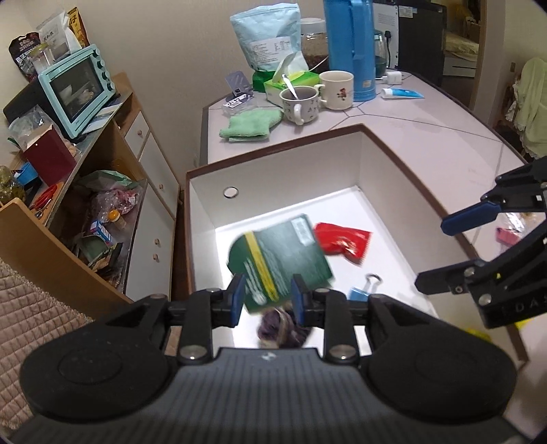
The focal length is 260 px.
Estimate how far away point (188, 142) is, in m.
1.304
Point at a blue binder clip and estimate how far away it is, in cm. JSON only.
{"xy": [361, 292], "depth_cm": 27.2}
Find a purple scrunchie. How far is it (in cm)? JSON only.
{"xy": [284, 330], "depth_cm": 22.5}
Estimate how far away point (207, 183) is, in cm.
31.8
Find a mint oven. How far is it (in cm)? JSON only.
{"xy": [75, 96], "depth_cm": 69.2}
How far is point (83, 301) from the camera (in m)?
0.623
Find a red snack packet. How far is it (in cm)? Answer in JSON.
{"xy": [342, 241], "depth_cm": 31.6}
